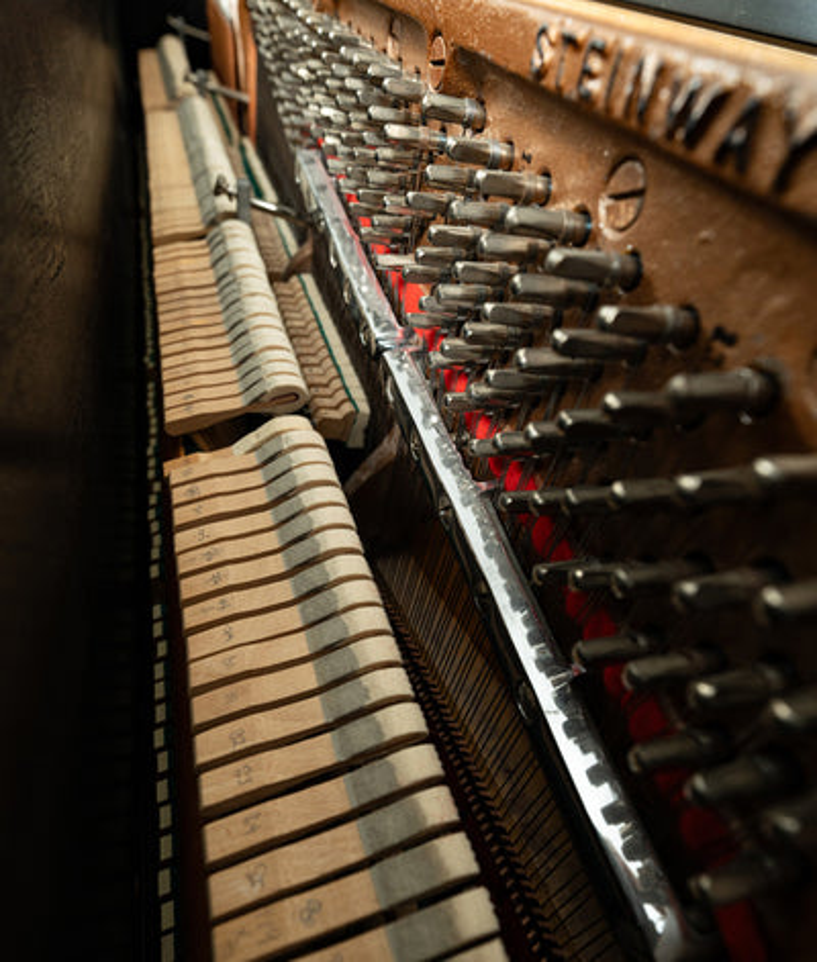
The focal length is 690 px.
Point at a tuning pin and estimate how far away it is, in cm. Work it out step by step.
Position in the image: (724, 393)
Edge pixels: (666, 393), (779, 391)
Apparent size = √((779 − 666)² + (393 − 391)²) = 113 px
True size ≈ 2.5 cm
Distance = focal length × true size / apparent size = 690 × 2.5 / 113 = 15.3 cm
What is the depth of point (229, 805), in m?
0.247
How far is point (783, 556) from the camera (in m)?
0.159
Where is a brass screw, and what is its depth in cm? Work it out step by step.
Position in the image: (623, 195)
Edge pixels: (611, 229), (636, 160)
Apparent size = √((636 − 611)² + (229 − 160)²) = 73 px
True size ≈ 2.1 cm
Distance = focal length × true size / apparent size = 690 × 2.1 / 73 = 19.8 cm
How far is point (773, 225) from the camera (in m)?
0.154
